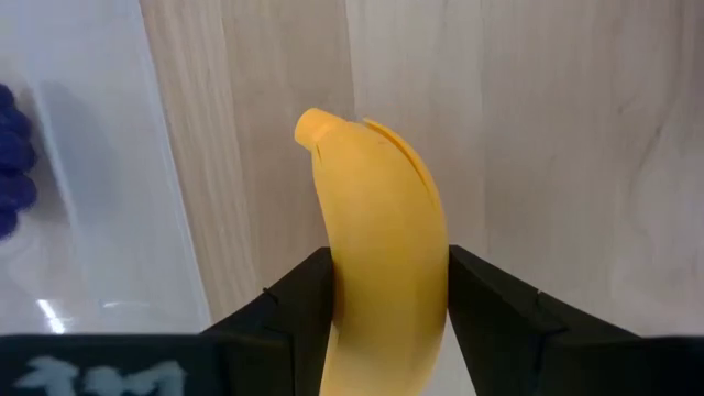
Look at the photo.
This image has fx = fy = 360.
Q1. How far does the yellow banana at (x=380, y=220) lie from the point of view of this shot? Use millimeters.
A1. That's 88 mm.

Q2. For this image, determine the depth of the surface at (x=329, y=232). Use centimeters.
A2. Roughly 9.6 cm from the viewpoint.

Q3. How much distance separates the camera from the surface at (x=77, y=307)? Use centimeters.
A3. Roughly 16.2 cm.

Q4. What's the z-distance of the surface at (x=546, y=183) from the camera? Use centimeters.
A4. Around 13.4 cm.

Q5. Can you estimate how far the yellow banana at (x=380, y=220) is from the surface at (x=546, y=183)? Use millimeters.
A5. Close to 82 mm.

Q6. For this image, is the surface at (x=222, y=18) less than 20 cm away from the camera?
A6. yes

